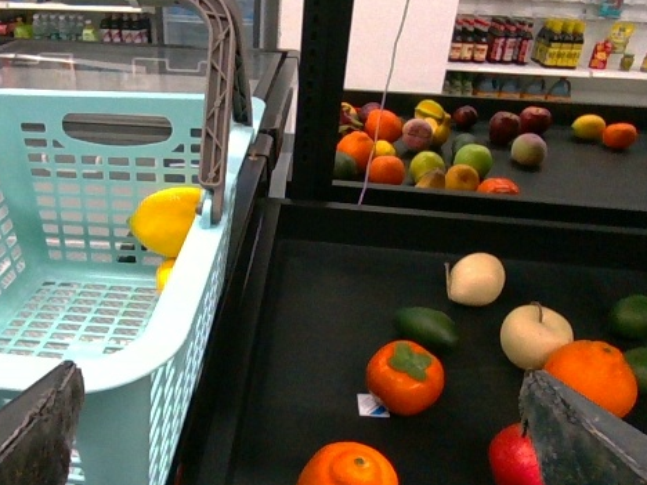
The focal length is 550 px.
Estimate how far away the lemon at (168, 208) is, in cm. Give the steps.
Physical span ≈ 6.4 cm
Opposite edges: (147, 250), (180, 186)
Span in pixels = √((180 − 147)² + (250 − 186)²) = 72 px
Depth = focal length × physical span / span in pixels = 550 × 6.4 / 72 = 48.9 cm
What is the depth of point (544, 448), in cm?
9.5
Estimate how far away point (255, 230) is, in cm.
83.0
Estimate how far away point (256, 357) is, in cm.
67.2
